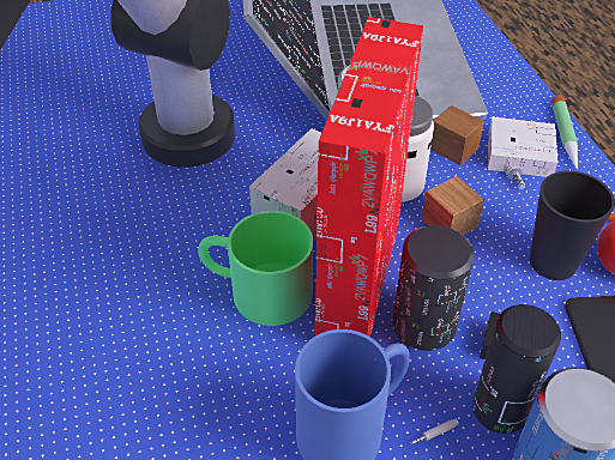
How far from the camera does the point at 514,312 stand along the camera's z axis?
62.1 cm

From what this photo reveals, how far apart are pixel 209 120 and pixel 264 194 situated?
0.590ft

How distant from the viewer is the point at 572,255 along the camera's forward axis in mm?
778

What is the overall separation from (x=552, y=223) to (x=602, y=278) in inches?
4.62

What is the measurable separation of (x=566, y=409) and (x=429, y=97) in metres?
0.542

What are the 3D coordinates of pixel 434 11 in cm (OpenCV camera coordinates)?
(20.1, -34.7, 117.2)

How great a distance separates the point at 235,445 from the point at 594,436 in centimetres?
31.0

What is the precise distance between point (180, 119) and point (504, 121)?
1.354 ft

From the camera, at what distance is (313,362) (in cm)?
65.0

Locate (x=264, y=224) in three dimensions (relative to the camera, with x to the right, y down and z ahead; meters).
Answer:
(-0.045, -0.006, 0.781)

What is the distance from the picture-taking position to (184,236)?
2.822 feet

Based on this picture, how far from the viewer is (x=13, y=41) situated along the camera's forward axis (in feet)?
3.701

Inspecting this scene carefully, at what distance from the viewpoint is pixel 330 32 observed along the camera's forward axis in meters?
1.126

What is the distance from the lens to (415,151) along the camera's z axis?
0.834 m

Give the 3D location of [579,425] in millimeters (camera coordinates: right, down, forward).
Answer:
(211, 152, 577)

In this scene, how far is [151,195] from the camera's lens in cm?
90.5

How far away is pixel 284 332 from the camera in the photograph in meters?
0.770
